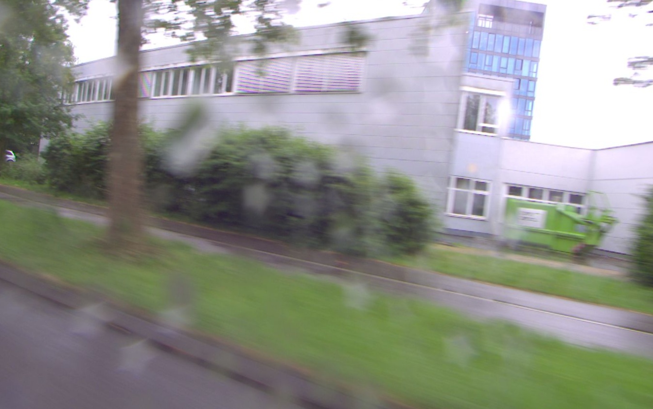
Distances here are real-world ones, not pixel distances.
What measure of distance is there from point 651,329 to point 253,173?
1067cm

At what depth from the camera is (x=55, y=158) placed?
23.2 meters

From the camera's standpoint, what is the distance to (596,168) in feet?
93.1

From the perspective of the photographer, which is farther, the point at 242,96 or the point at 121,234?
the point at 242,96

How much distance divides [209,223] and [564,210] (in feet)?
59.1

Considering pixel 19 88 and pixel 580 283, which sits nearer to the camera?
pixel 580 283

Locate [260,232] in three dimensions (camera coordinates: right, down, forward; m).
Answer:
(-2.09, 0.86, 15.18)

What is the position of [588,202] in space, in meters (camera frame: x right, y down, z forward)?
(15.40, -0.08, 28.72)

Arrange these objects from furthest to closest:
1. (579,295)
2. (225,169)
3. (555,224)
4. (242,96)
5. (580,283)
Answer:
(242,96) → (555,224) → (225,169) → (580,283) → (579,295)

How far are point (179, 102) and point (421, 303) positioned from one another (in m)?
27.3

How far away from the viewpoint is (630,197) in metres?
25.3

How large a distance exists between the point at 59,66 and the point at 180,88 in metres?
7.45

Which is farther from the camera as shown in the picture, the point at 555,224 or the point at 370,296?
the point at 555,224

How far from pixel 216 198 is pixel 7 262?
903cm

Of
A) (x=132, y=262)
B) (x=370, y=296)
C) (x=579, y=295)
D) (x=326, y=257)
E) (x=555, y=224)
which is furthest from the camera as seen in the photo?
(x=555, y=224)

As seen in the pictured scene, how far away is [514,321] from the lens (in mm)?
7629

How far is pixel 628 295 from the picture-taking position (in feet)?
36.2

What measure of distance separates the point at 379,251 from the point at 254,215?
4.53 meters

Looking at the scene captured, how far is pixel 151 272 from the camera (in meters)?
7.45

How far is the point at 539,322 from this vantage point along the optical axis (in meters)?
7.74

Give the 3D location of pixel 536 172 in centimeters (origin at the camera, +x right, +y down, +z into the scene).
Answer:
(1227, -183, 2848)

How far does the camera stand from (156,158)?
1777cm

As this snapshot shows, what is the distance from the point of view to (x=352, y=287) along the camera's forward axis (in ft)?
26.2
